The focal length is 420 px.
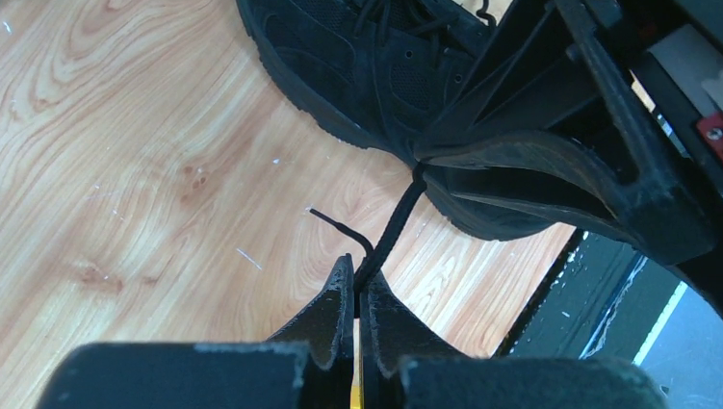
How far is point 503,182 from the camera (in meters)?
0.158

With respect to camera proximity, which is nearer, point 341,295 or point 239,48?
point 341,295

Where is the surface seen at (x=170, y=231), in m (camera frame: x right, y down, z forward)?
(-0.128, 0.018, 0.279)

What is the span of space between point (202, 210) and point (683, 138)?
10.51 inches

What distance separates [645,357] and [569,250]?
13.7 centimetres

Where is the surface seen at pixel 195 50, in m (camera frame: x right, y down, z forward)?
(-0.109, -0.101, 0.276)

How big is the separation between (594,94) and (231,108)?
9.30 inches

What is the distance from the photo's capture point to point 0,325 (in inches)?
10.10

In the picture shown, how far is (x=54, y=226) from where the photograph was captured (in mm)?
261

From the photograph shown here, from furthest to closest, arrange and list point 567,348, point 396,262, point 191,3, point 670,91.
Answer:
1. point 567,348
2. point 396,262
3. point 191,3
4. point 670,91

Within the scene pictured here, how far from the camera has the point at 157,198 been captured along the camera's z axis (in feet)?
0.903

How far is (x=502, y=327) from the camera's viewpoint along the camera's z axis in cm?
34.7

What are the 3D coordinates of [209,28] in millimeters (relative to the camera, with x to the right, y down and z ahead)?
(-101, -116, 277)

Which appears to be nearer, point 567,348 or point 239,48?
point 239,48

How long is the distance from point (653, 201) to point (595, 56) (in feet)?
0.131

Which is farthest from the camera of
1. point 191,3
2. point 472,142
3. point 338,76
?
point 191,3

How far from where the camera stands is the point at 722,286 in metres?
0.090

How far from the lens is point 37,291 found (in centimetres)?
26.1

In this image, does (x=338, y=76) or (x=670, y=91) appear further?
(x=338, y=76)

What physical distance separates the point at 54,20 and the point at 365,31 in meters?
0.192

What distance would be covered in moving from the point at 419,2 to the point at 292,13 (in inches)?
2.78

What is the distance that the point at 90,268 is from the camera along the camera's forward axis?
10.53 inches

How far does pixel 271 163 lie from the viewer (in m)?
0.293
